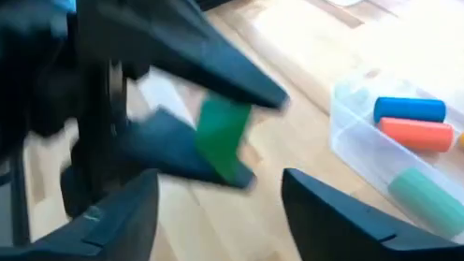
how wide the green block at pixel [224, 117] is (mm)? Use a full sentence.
From the image, the width of the green block at pixel [224, 117] is estimated at 20 mm.
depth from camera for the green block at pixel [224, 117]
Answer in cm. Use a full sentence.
Relative to the camera, the green block at pixel [224, 117] sits at a depth of 12.4 cm.
